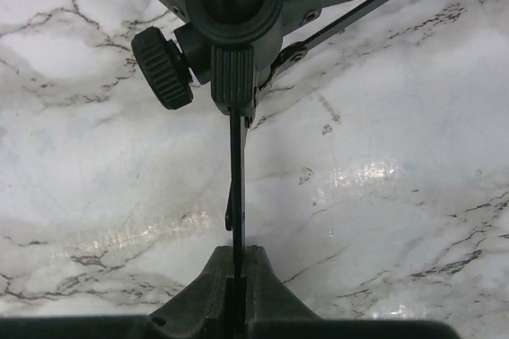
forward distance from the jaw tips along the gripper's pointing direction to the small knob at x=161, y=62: 0.013 m
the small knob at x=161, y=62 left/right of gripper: left
